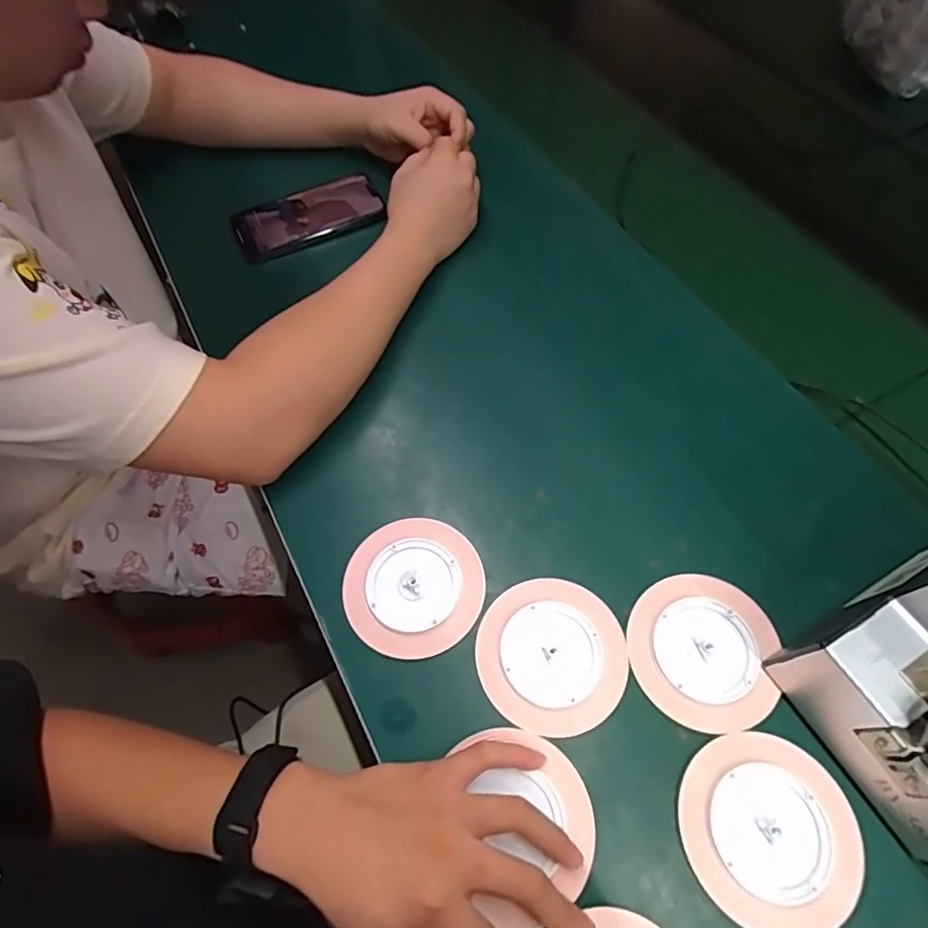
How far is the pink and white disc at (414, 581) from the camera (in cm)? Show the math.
Endpoints: (342, 587), (486, 587)
Real size ≈ 10.6 cm
Size in pixels = 486 − 342 = 144 px
Focal length ≈ 550 px
Depth = focal length × real size ÷ size in pixels = 550 × 10.6 ÷ 144 = 40.5 cm
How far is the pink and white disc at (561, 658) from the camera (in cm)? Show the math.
Endpoints: (551, 578), (551, 738)
Real size ≈ 11.0 cm
Size in pixels = 738 − 578 = 160 px
Depth = focal length × real size ÷ size in pixels = 550 × 11.0 ÷ 160 = 37.8 cm
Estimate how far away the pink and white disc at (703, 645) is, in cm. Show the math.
Endpoints: (705, 575), (705, 734)
Real size ≈ 10.9 cm
Size in pixels = 734 − 575 = 159 px
Depth = focal length × real size ÷ size in pixels = 550 × 10.9 ÷ 159 = 37.7 cm
